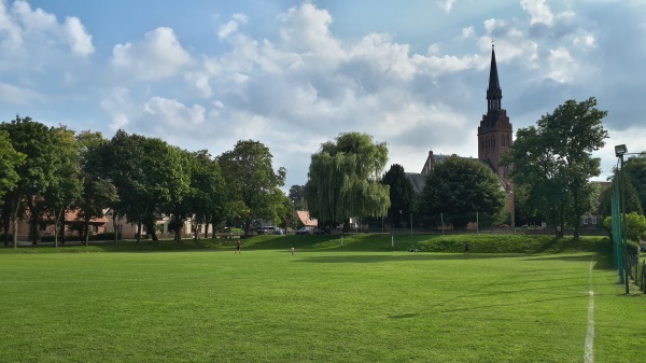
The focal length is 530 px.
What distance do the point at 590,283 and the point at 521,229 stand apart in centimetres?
5533

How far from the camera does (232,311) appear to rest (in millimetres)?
14320

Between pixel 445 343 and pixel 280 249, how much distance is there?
60.7 m

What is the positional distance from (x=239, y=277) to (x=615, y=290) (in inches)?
628

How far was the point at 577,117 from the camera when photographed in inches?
2435

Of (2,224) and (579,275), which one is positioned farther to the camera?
(2,224)

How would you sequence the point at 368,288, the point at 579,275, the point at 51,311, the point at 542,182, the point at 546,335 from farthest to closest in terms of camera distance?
the point at 542,182, the point at 579,275, the point at 368,288, the point at 51,311, the point at 546,335

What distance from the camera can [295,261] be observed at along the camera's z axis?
38.9 m

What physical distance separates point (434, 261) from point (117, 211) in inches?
1727

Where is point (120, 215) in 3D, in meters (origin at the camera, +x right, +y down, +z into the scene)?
(-26.23, 4.45, 69.12)

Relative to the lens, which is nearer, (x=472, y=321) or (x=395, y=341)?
(x=395, y=341)

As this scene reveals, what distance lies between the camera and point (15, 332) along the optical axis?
11.6m

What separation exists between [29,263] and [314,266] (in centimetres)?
1962

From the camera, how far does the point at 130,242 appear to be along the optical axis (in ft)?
239

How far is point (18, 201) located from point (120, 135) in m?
15.0

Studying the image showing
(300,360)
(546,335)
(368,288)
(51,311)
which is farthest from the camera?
(368,288)

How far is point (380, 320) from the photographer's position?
1309 cm

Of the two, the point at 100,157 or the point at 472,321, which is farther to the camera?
the point at 100,157

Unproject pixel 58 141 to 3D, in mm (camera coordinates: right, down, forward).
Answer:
(-29947, -4513, 60594)

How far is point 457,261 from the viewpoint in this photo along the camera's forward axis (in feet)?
137

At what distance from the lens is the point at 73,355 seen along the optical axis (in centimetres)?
953

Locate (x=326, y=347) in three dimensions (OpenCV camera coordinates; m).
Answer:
(0.07, 3.14, 10.14)

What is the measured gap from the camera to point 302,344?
34.2 feet
